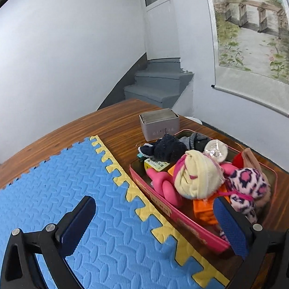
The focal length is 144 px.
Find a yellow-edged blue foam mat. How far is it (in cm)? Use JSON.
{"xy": [62, 189], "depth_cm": 27.6}
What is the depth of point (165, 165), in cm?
26.8
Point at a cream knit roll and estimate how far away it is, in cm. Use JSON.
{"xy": [195, 177], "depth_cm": 17.0}
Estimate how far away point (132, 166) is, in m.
0.268
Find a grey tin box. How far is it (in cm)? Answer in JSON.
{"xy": [160, 127], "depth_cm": 40.6}
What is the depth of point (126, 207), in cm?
23.4
